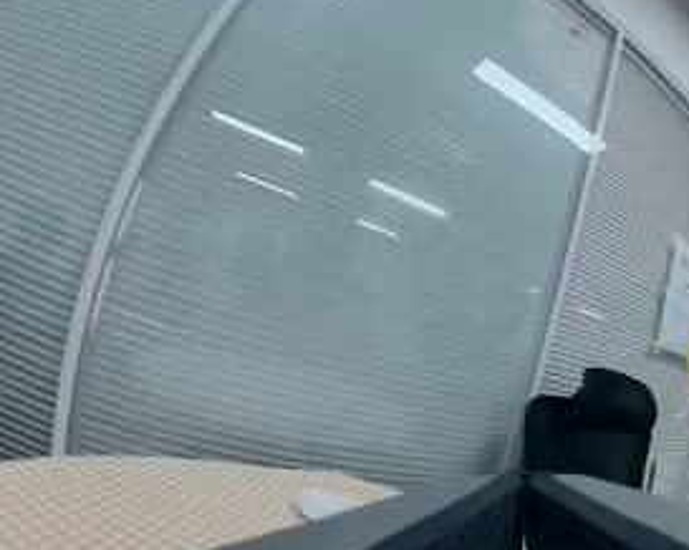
(1) Based on this photo, what's the distance between the spot at pixel 627,356 and the spot at pixel 654,84? Answer in millimeters. Just the number.
Solution: 1119
(2) The spot at pixel 564,351 is how far from the camera? Answer in millimeters. Just the number.
Solution: 960
(3) What depth does the camera see the spot at pixel 377,162 at? Answer in millimeters. Just the number.
Solution: 897
(4) What's the z-distance of the spot at pixel 627,356 from the camera? Answer in millimeters. Just the number.
Solution: 1004
(5) Where along the depth axis is the spot at pixel 392,235, counting from the camera? Answer in millimeters. Just the number.
Solution: 897
(6) Estimate how far from the lens the spot at pixel 654,84 is. Answer in millimeters. Just the number.
Solution: 1080
(7) depth from camera for the spot at pixel 581,210
Answer in millimeters. Just the number.
Solution: 975
